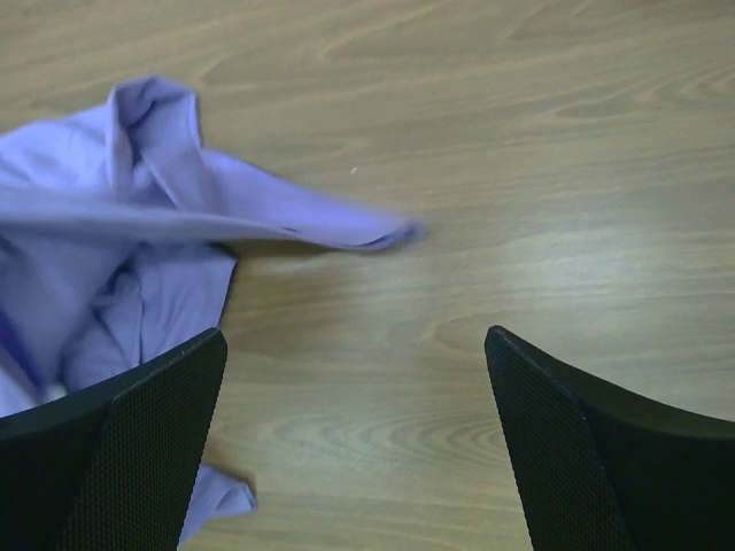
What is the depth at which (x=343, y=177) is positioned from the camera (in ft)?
1.08

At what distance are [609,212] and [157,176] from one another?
311 millimetres

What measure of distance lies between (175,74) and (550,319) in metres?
0.35

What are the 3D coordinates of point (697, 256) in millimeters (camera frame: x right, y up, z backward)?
(196, 13, -268)

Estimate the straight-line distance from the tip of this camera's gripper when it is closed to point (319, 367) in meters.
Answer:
0.18

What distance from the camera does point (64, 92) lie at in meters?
0.40

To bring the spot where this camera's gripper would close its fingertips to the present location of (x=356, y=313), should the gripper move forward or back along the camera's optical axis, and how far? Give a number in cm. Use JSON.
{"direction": "forward", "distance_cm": 17.1}

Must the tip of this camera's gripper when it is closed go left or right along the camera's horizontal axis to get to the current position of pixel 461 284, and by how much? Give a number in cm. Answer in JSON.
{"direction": "right", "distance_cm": 6.7}

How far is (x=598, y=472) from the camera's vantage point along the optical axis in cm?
7.6

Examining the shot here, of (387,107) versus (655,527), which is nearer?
(655,527)

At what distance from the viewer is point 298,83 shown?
343 millimetres

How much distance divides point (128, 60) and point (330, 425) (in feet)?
1.15

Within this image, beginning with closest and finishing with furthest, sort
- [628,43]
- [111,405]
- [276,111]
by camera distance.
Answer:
[111,405], [628,43], [276,111]

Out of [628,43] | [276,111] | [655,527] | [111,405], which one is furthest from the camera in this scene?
[276,111]

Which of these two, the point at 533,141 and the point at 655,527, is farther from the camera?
the point at 533,141

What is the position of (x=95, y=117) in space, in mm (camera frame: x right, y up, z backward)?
(-232, 135, -376)

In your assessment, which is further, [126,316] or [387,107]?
[126,316]

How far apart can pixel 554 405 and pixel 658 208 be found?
23.8 cm

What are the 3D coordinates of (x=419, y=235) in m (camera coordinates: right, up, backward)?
(0.034, 0.029, -0.312)

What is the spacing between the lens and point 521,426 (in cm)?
11.4

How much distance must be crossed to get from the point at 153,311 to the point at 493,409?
0.27 m

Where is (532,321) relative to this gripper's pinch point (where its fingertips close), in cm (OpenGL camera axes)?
(11.0, -0.9, -14.1)

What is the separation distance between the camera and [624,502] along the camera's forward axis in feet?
0.22

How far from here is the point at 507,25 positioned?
306 millimetres

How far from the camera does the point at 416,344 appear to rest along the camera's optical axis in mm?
308

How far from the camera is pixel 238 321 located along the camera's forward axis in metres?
0.34

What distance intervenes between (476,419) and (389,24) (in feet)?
0.94
